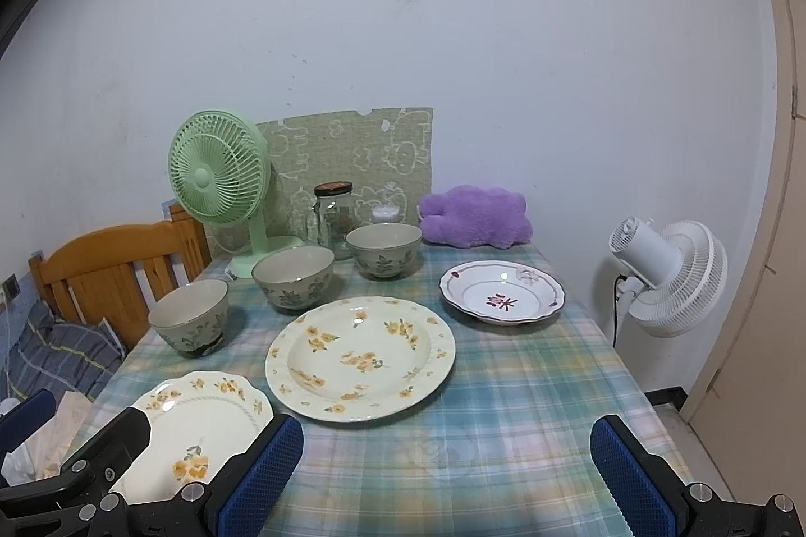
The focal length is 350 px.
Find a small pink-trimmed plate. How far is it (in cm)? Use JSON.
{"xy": [500, 292], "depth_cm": 51.2}
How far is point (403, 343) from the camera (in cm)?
39.9
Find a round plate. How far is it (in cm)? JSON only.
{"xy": [363, 358], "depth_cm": 38.3}
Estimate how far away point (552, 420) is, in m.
0.316
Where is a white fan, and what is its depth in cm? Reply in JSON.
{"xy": [678, 265], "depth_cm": 61.2}
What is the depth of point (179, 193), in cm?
45.4
